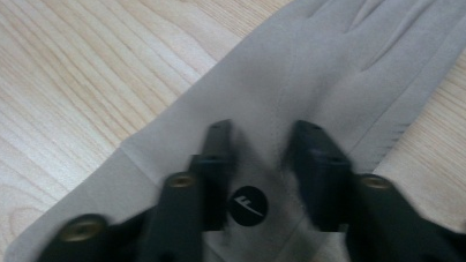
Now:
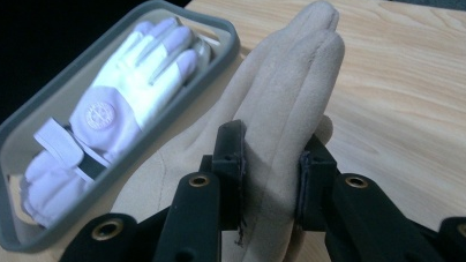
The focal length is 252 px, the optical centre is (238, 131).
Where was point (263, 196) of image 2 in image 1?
moved
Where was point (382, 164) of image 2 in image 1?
out of view
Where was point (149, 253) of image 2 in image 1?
on the gripper
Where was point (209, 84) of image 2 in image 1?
out of view
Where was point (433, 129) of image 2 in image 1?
out of view
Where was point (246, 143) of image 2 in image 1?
moved
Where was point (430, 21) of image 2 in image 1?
out of view
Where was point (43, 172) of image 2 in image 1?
out of view
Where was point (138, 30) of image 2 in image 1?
out of view
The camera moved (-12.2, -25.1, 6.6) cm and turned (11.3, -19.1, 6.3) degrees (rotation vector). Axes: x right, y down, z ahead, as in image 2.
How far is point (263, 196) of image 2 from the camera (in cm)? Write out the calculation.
Same point in image 1: it moved, so can't triangulate
Depth by eye ≈ 8.6 cm
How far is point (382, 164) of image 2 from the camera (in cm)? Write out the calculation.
Same point in image 1: out of view, so can't triangulate
Depth by eye ≈ 21.3 cm
